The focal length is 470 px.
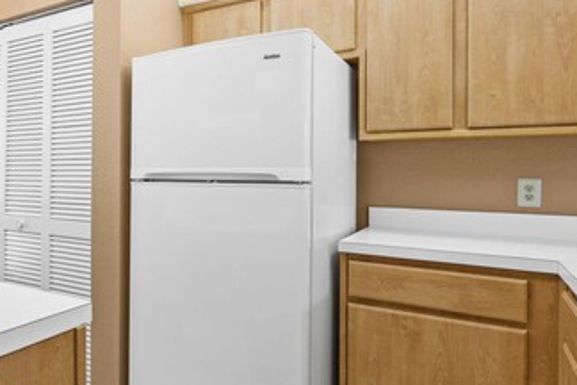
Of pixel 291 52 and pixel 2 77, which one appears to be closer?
pixel 291 52

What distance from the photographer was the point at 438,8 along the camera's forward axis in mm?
2152

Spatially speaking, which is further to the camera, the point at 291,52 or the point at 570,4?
the point at 570,4

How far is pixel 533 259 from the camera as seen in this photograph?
69.6 inches

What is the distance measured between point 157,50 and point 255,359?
153cm

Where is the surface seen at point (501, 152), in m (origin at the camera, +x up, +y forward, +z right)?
(0.17, 2.30, 0.86)

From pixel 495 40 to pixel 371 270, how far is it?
1028 millimetres

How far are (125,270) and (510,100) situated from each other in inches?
68.6

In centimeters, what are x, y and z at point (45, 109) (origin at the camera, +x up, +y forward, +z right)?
(45, 229, -130)

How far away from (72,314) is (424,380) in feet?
4.54

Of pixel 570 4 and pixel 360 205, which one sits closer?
pixel 570 4

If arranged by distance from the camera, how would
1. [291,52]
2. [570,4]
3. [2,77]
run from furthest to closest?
[2,77]
[570,4]
[291,52]

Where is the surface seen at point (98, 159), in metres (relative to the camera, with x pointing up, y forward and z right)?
(0.16, 2.12, -0.91)

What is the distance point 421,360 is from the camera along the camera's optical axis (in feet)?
6.14

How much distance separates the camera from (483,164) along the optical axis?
91.5 inches

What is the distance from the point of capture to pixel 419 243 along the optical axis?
2.00 m

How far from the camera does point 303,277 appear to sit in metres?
1.75

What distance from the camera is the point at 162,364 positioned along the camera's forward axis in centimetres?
194

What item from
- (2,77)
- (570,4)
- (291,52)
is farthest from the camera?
(2,77)

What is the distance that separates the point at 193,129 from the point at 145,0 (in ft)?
2.69

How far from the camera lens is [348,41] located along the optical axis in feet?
7.42

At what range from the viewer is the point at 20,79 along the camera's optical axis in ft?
7.78

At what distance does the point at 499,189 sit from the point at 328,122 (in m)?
0.85
